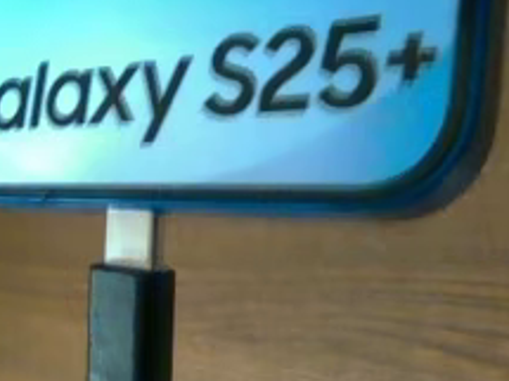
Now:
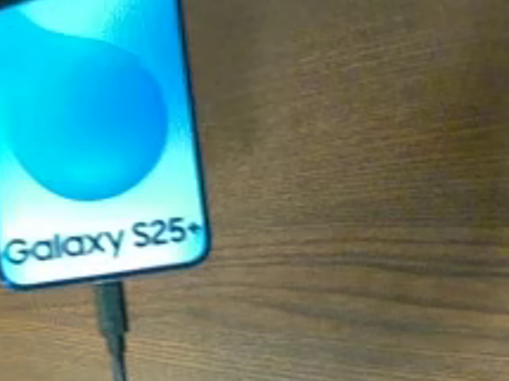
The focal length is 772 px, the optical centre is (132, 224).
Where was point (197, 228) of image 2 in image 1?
moved
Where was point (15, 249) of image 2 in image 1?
moved
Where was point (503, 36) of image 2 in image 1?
out of view
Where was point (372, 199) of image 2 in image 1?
out of view
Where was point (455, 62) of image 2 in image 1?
out of view
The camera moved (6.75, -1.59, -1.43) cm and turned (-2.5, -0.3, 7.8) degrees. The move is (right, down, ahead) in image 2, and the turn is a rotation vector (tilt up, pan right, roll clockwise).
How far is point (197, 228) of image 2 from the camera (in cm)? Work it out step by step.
Same point in image 1: it moved, so can't triangulate
Estimated depth ~ 26.0 cm
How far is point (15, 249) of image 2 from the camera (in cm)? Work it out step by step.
Same point in image 1: it moved, so can't triangulate
Estimated depth ~ 25.7 cm
